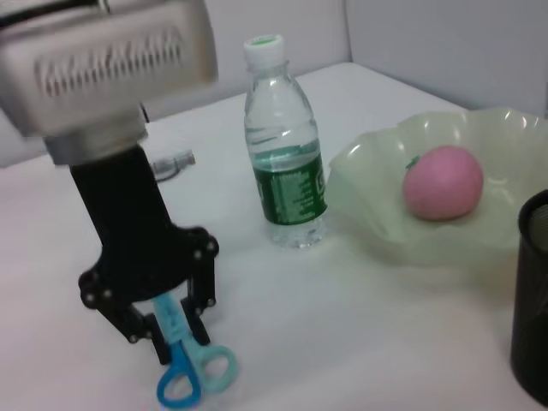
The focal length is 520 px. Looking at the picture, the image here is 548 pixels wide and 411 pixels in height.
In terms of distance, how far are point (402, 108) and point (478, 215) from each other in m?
0.269

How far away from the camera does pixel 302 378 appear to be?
341 mm

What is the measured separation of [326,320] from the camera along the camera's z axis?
380mm

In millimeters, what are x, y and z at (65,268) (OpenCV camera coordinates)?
(-208, 60, 507)

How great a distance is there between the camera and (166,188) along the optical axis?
0.611 metres

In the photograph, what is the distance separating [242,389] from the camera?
34.2 centimetres

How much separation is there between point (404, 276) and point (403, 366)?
87 millimetres

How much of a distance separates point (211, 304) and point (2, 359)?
18.5 cm

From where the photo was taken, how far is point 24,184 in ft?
2.293

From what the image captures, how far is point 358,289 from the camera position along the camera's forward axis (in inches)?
15.84

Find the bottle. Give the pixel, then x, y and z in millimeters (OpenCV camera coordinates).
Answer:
(285, 175), at (5, -25, 418)

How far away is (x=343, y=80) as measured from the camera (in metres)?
0.811

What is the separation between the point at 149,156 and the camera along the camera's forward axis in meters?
0.703

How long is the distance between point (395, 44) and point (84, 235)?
0.494 meters

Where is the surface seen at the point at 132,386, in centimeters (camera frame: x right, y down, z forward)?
(-10.2, 12.4, 36.2)

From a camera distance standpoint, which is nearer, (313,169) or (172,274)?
(172,274)

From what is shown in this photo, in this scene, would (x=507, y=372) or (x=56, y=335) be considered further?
(x=56, y=335)

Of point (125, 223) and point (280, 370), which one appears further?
point (280, 370)
